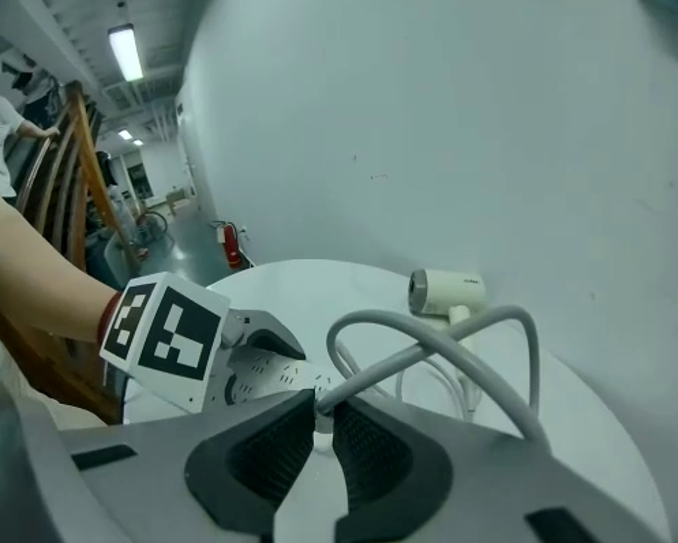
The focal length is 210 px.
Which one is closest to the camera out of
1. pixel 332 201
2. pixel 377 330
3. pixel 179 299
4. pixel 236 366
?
pixel 179 299

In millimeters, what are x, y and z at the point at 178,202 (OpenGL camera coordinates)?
(-2990, 1343, -3152)

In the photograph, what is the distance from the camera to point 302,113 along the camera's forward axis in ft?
1.539

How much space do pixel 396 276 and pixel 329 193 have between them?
0.283 m

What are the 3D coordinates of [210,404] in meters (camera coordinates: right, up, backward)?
(-0.105, -0.109, -0.131)

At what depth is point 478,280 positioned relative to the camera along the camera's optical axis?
29.8 centimetres

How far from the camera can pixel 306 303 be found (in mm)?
366

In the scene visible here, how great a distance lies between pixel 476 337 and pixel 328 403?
0.301 metres

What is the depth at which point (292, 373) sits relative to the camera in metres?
0.222

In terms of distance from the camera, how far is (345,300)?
370 mm

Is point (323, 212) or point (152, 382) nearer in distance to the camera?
point (152, 382)

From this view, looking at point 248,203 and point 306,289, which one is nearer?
point 306,289

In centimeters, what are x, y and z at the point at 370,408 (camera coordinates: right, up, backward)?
(1.4, -5.9, -7.8)

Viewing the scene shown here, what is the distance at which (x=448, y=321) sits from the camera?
319mm

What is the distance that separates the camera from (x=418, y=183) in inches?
13.50

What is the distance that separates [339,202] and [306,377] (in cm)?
42.8

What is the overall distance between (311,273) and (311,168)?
0.312 meters

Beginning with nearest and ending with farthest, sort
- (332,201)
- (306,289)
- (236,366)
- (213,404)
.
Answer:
(213,404) < (236,366) < (306,289) < (332,201)

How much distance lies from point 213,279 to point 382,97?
6.090 ft

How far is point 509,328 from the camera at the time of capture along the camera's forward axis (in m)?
0.293

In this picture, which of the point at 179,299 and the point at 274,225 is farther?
the point at 274,225

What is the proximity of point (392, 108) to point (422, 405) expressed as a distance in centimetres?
45.7

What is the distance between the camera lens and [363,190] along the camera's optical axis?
1.460 ft
